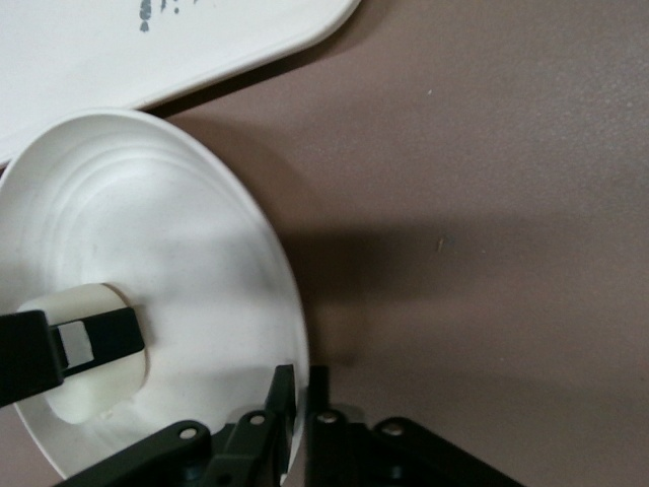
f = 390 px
Locate a plate and estimate the distance from the camera (cm). If something is missing from the image, reply "skip". Answer: <183, 233>, 18.3cm
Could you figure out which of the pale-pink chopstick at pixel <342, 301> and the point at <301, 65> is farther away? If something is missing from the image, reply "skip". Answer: skip
Which has more distance from the camera: the point at <562, 448> or the point at <228, 370>? Answer: The point at <228, 370>
